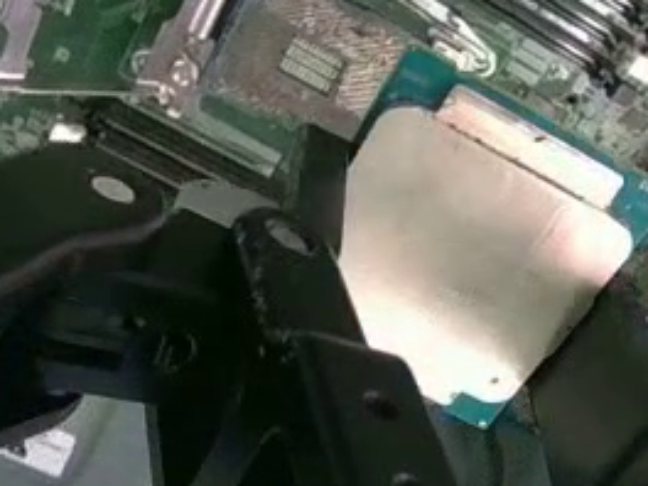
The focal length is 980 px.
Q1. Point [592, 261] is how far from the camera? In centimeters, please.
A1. roughly 14.3 centimeters

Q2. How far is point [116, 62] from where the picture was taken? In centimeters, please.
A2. roughly 32.9 centimeters

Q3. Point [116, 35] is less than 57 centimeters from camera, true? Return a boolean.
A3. true

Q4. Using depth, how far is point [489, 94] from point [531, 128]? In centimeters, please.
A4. roughly 0.8 centimeters

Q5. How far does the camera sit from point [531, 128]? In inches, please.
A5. roughly 5.4 inches

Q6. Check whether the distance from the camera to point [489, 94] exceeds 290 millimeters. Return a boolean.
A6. false

